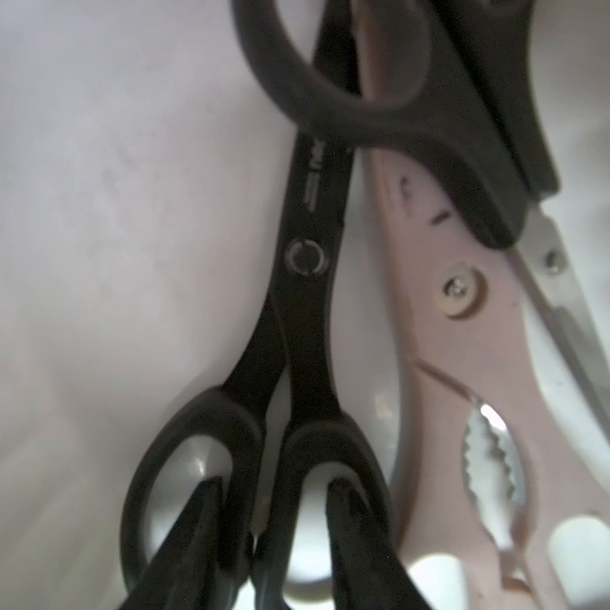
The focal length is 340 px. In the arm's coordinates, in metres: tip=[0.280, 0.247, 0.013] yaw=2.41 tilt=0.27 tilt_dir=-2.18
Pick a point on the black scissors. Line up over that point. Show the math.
Black scissors: at (224, 414)
Where the gripper would land: (270, 498)
Gap right in the image ≈ -0.011 m
Gap up in the image ≈ 0.028 m
Image right, in the arm's axes = (cos(yaw), sin(yaw)) = (cos(2.41), sin(2.41)) = (-0.744, 0.668)
Image up, in the arm's axes = (-sin(yaw), cos(yaw)) = (-0.668, -0.744)
Move = gap right · image right + gap up · image up = -0.011 · (-0.744, 0.668) + 0.028 · (-0.668, -0.744) = (-0.011, -0.028) m
New position = tip + move = (0.280, 0.247) + (-0.011, -0.028) = (0.269, 0.219) m
Distance to move = √((-0.011)² + (-0.028)²) = 0.030 m
Lined up before the move (within 0.02 m)? 0.030 ≥ 0.02, so no
